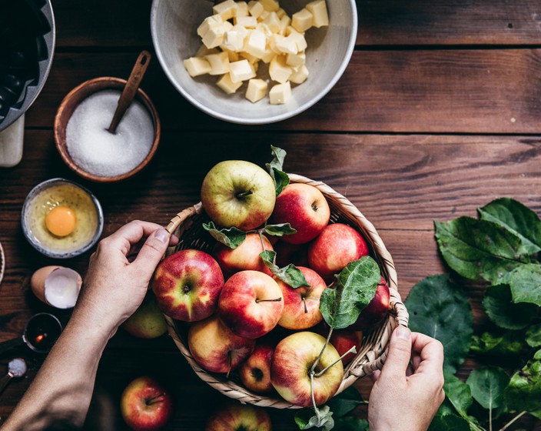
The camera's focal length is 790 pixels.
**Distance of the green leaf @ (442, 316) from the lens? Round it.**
88 centimeters

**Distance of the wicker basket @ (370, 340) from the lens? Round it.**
82 centimeters

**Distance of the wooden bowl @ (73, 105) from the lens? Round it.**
87 centimeters

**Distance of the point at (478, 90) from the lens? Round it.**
91 centimeters

